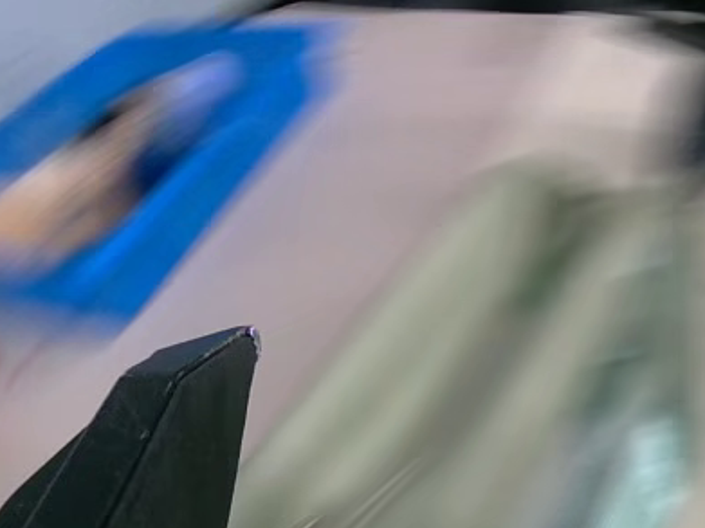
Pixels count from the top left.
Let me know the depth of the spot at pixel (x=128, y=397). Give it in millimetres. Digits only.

77

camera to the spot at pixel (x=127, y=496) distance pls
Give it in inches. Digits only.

2.6

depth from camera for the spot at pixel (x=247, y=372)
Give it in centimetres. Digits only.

10.4

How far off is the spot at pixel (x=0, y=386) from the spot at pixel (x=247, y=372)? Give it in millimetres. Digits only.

447

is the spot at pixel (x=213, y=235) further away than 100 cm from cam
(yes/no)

No.

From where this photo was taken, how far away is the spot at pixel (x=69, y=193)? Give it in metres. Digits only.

0.581

